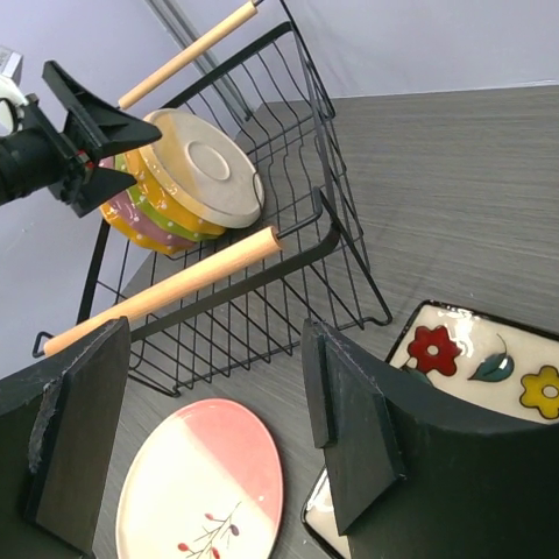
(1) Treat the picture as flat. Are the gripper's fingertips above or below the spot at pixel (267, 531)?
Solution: Above
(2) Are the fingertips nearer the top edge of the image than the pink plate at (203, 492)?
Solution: Yes
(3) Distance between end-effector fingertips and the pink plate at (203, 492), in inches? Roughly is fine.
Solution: 15 inches
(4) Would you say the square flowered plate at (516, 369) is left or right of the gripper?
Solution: Right
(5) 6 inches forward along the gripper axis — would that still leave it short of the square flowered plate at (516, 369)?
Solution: No
